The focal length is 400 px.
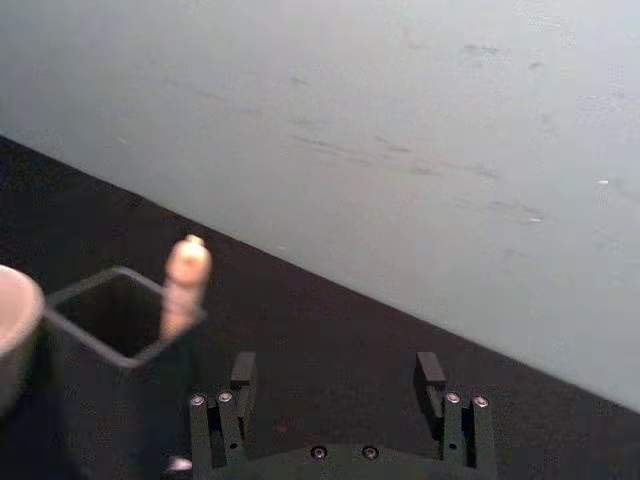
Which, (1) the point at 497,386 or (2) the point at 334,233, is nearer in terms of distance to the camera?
(1) the point at 497,386

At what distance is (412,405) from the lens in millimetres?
355

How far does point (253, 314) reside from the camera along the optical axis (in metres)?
0.418

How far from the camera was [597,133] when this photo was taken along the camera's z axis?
333 millimetres

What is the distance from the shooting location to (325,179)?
0.463m

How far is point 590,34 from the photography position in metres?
0.312

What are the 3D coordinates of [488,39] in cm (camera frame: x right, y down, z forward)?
(15.1, -17.7, 34.4)

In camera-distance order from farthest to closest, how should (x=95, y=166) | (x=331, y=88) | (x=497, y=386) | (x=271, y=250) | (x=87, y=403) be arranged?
(x=95, y=166)
(x=271, y=250)
(x=331, y=88)
(x=497, y=386)
(x=87, y=403)

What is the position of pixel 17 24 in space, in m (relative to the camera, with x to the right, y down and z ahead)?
(-0.454, -0.327, 0.592)

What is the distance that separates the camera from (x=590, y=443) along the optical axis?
1.149 feet

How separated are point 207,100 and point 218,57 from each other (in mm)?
54

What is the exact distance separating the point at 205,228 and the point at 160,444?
13.44 inches

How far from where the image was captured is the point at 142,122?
1.818ft

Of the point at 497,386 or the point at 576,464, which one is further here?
the point at 497,386

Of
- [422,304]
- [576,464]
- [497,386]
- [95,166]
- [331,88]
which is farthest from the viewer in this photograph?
[95,166]

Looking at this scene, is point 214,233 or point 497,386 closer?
point 497,386

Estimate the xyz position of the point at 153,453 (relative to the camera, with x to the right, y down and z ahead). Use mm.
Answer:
(-98, 128, 234)

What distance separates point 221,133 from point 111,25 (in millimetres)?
213

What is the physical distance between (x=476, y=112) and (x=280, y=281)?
0.904 ft

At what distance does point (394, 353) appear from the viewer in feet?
1.320

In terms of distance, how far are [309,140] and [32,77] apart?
49.5 centimetres

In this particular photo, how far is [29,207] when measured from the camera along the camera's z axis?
0.507m

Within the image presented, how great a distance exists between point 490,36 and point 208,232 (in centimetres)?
39.3
